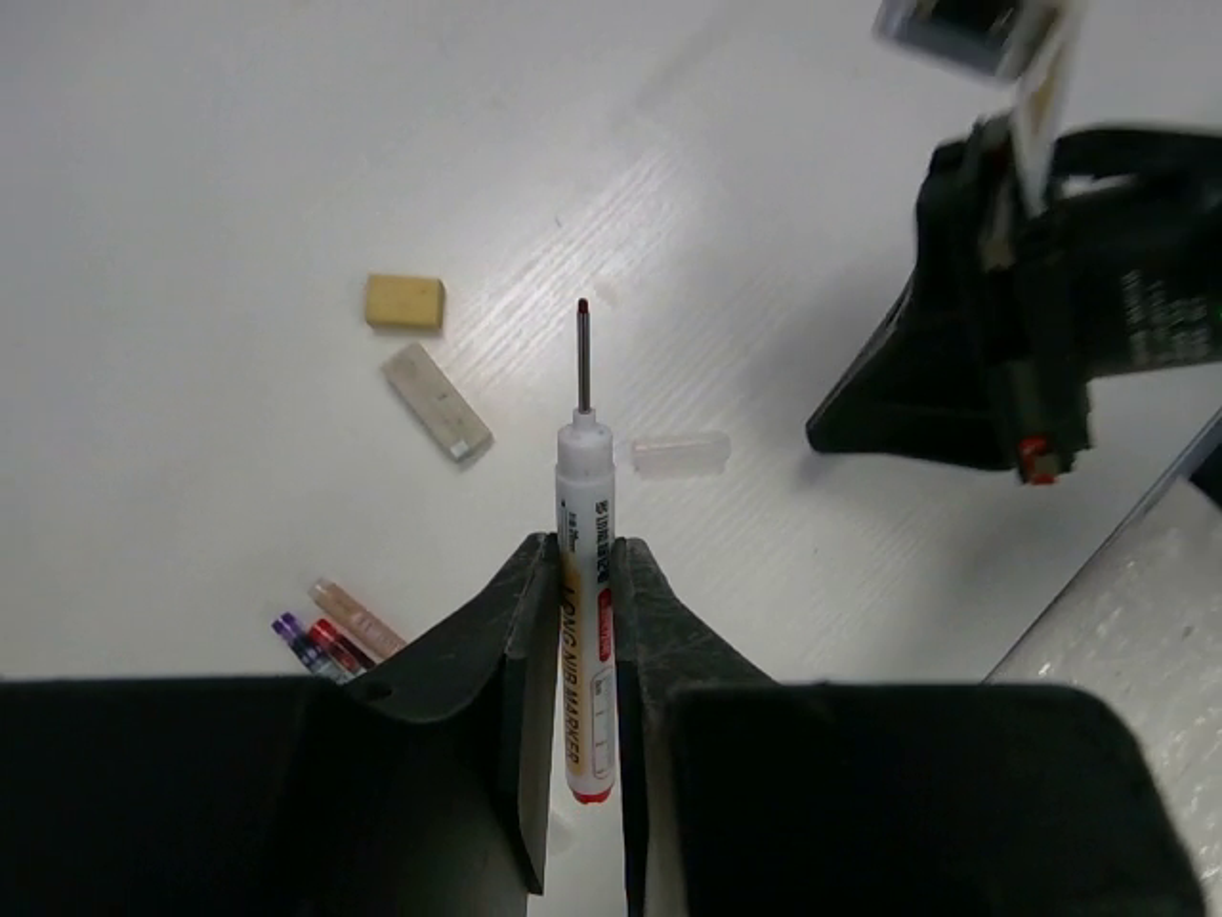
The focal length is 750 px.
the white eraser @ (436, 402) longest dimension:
5.8 cm
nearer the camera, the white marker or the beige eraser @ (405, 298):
the white marker
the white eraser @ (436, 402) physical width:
2.1 cm
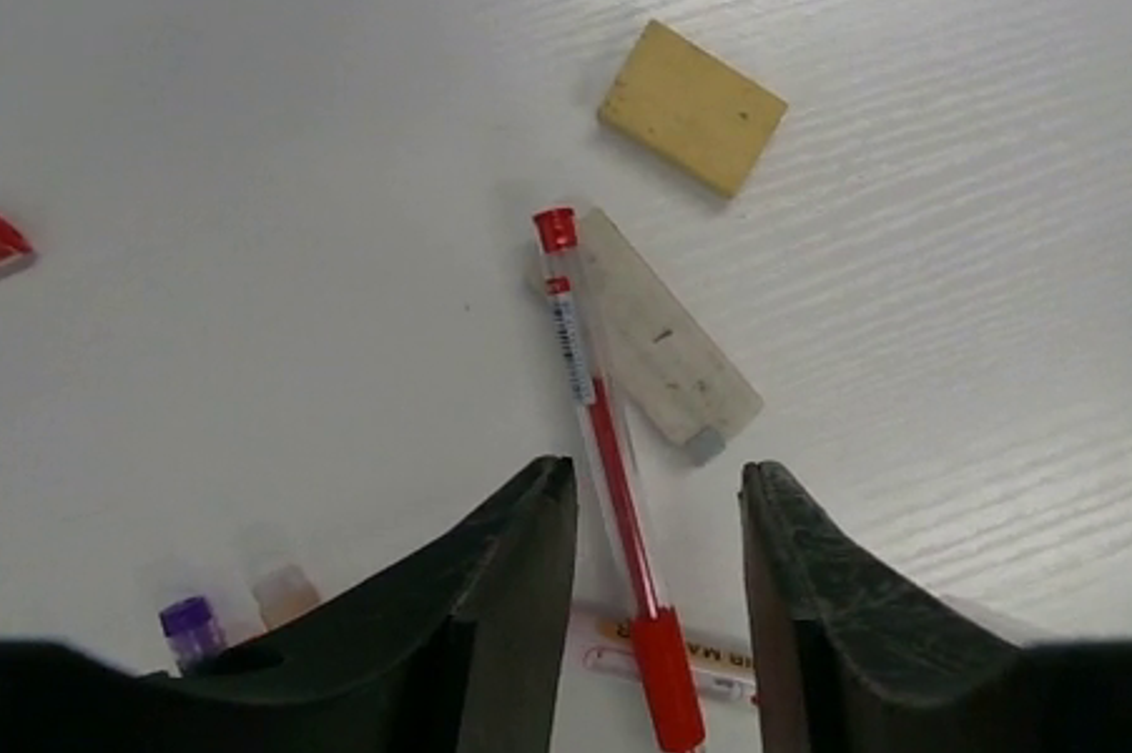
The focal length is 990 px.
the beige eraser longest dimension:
3.3 cm
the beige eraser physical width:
2.2 cm
